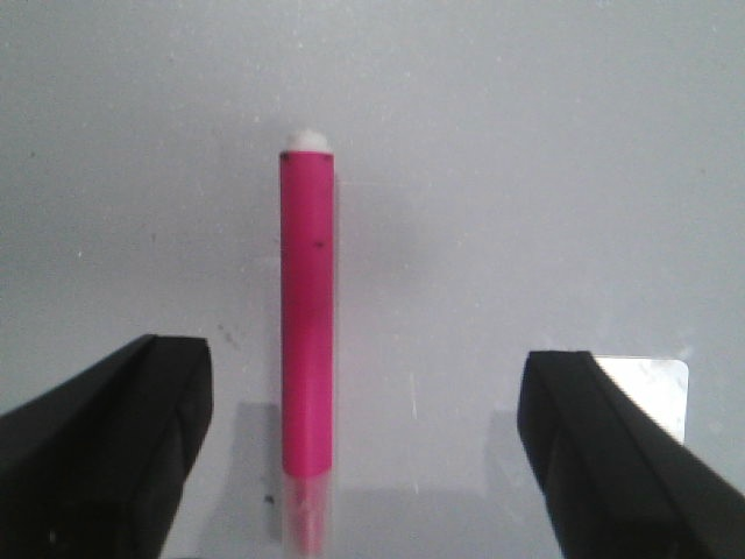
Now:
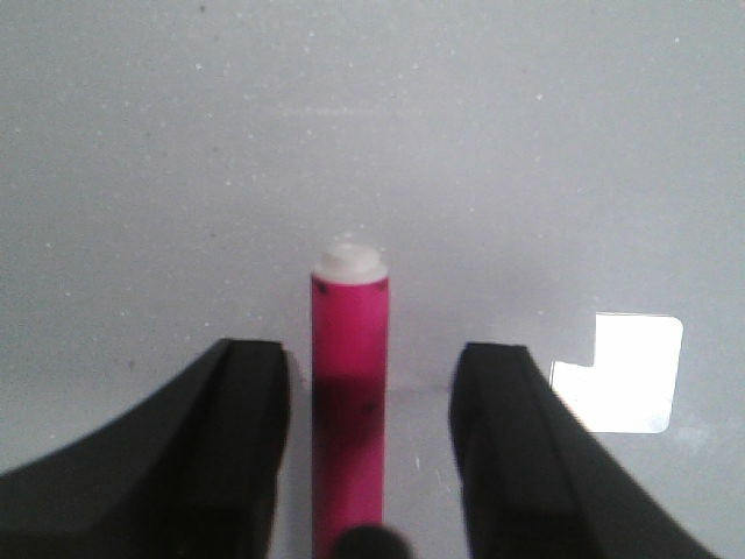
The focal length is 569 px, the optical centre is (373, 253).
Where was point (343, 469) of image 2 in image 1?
[303, 297]
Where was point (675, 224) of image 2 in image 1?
[537, 129]
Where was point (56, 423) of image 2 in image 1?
[98, 281]
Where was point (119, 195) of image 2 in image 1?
[149, 113]
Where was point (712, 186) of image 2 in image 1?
[561, 102]
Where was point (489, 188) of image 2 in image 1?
[405, 105]
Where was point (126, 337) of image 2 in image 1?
[151, 216]
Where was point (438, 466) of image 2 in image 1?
[376, 313]
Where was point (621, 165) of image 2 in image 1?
[496, 88]
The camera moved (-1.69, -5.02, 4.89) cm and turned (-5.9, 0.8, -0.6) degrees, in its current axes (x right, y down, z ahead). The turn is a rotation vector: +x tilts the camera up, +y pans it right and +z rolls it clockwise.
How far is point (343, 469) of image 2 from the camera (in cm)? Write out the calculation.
Same point in image 1: (303, 297)
Lens distortion: small
Corrected for the turn = (303, 297) rotated by (5.9, -0.8, 0.6) degrees = (295, 238)
Disparity in y = 238 - 469 = -231 px
Pixels from centre = 238 - 253 = -15 px
Depth = (focal length * move down - pixels from centre * move ahead) / disparity = (569 * (-5.02) - (-15) * 4.89) / (-231) = (-2856.38 - (-73.35)) / (-231) = -2783.03 / (-231) = 12.0 cm
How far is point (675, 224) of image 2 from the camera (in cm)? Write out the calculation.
Same point in image 1: (537, 129)
Lens distortion: small
Corrected for the turn = (537, 129) rotated by (5.9, -0.8, 0.6) degrees = (535, 68)
Disparity in y = 68 - 224 = -156 px
Pixels from centre = 68 - 253 = -185 px
Depth = (focal length * move down - pixels from centre * move ahead) / disparity = (569 * (-5.02) - (-185) * 4.89) / (-156) = (-2856.38 - (-904.65)) / (-156) = -1951.73 / (-156) = 12.5 cm
